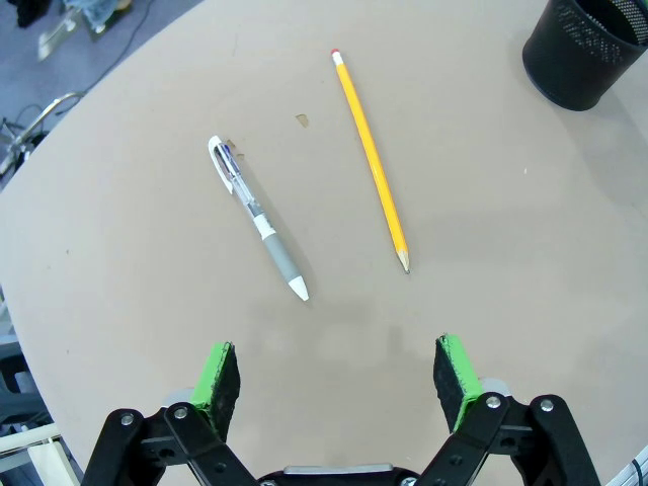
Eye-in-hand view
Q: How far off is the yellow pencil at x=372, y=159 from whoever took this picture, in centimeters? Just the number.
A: 24.9
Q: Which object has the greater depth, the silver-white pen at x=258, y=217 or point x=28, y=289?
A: point x=28, y=289
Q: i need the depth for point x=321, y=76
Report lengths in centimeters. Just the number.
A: 26.8
